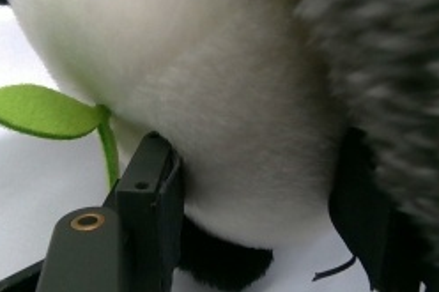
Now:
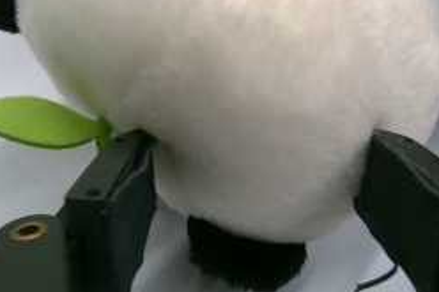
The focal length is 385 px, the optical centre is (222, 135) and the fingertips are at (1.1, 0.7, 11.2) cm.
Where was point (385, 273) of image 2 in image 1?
[343, 263]
